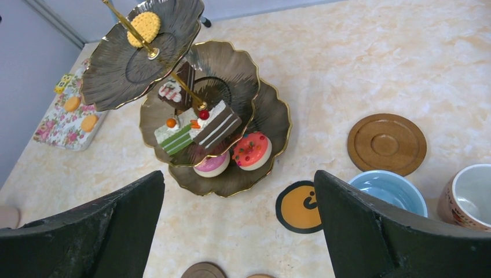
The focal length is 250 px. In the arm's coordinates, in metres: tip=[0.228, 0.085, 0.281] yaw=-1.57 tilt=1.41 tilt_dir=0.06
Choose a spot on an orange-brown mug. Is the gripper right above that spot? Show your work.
Orange-brown mug: pixel (459, 214)
Going straight down, the gripper lands at: (298, 242)
Offset right in the picture ~ 0.183 m
Offset up in the picture ~ 0.010 m
Picture right, in the arm's axes = (cos(yaw), sin(yaw)) = (cos(-1.57), sin(-1.57)) = (0.001, -1.000)
Picture up, in the arm's axes = (-sin(yaw), cos(yaw)) = (1.000, 0.001)
Move = offset right * picture right + offset up * picture up = 0.183 * (0.001, -1.000) + 0.010 * (1.000, 0.001) = (0.010, -0.183) m
New position = tip + move = (0.228, 0.085) + (0.010, -0.183) = (0.238, -0.098) m
Distance to move = sqrt(0.010**2 + (-0.183)**2) = 0.183 m
Lined up (within 0.02 m)? 0.183 >= 0.02, so no
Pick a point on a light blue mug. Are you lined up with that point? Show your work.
Light blue mug: pixel (379, 182)
Going straight down, the gripper lands at: (298, 242)
Offset right in the picture ~ 0.118 m
Offset up in the picture ~ 0.060 m
Picture right, in the arm's axes = (cos(yaw), sin(yaw)) = (cos(-1.57), sin(-1.57)) = (0.001, -1.000)
Picture up, in the arm's axes = (-sin(yaw), cos(yaw)) = (1.000, 0.001)
Move = offset right * picture right + offset up * picture up = 0.118 * (0.001, -1.000) + 0.060 * (1.000, 0.001) = (0.060, -0.118) m
New position = tip + move = (0.228, 0.085) + (0.060, -0.118) = (0.288, -0.033) m
Distance to move = sqrt(0.060**2 + (-0.118)**2) = 0.132 m
Lined up (within 0.02 m)? 0.132 >= 0.02, so no
